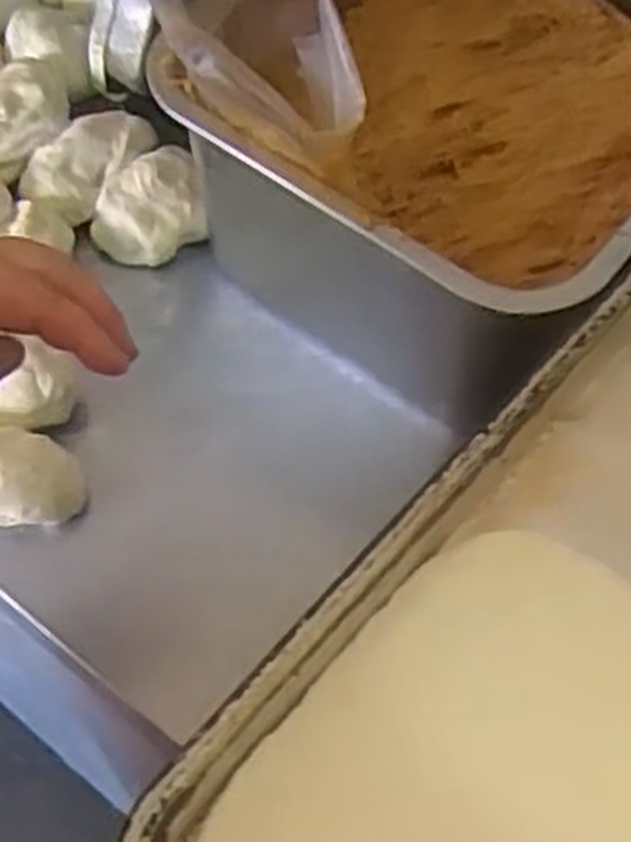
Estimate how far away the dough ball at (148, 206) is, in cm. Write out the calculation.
Edge pixels: (156, 147), (155, 267)
Real span: about 7.3 cm
Apparent span = sqrt((156 - 155)^2 + (267 - 147)^2) = 120 px
Focal length: about 1080 px
Depth = focal length * real span / apparent span = 1080 * 7.3 / 120 = 65.7 cm
